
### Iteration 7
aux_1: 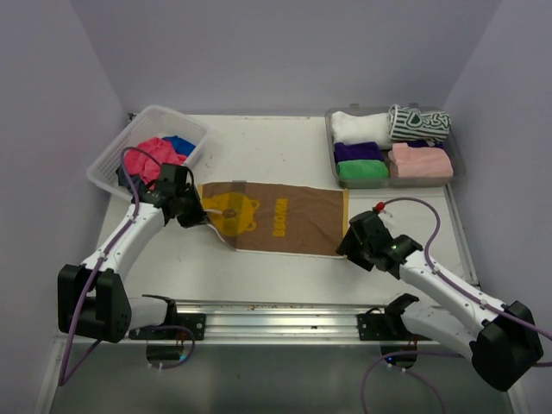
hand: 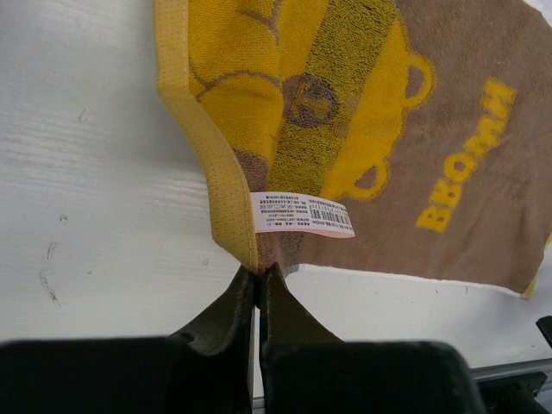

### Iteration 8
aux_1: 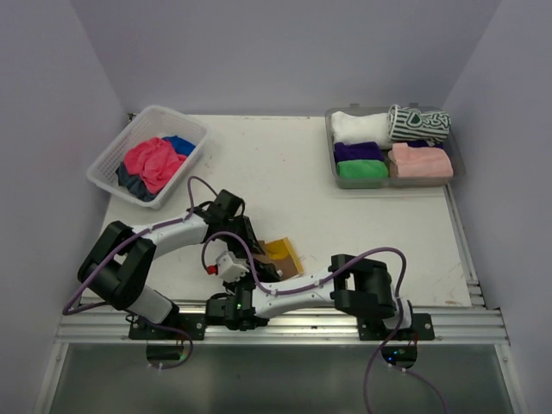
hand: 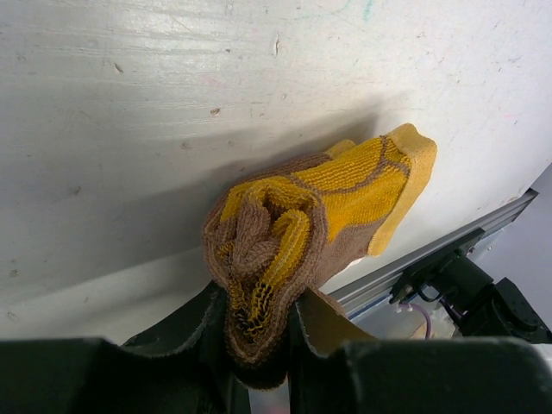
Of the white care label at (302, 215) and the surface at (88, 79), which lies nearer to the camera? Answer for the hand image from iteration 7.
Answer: white care label at (302, 215)
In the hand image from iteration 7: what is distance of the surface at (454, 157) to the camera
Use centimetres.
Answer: 29.0
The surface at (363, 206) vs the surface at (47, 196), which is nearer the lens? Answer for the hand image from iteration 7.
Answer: surface at (47, 196)
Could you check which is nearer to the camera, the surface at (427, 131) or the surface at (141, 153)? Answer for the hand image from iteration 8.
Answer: surface at (141, 153)
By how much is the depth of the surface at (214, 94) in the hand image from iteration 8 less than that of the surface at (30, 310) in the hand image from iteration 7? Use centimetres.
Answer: 10.2
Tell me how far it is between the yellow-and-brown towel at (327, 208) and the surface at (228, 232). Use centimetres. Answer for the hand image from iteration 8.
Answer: 3.9
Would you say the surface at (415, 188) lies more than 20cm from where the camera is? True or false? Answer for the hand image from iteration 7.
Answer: True.
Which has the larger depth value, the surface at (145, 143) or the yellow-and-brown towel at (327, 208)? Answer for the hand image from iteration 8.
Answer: yellow-and-brown towel at (327, 208)
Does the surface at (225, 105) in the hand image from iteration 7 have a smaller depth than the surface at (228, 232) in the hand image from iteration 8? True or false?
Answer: False.
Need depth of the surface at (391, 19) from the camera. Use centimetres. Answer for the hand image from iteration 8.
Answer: 13.1
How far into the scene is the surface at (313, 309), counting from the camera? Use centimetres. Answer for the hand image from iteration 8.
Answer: 9.2
